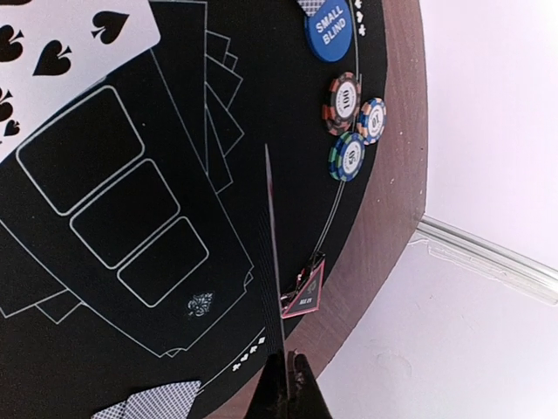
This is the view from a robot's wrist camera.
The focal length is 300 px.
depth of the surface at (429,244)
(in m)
It's about 0.567 metres away.

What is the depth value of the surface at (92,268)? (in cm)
Estimated at 11.1 centimetres.

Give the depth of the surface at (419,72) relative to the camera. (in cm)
Roughly 30.9 centimetres from the viewpoint.

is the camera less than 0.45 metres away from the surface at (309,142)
yep

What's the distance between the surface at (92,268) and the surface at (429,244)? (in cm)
Approximately 60.3 centimetres.

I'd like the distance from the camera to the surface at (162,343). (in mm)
Its depth is about 155 millimetres.

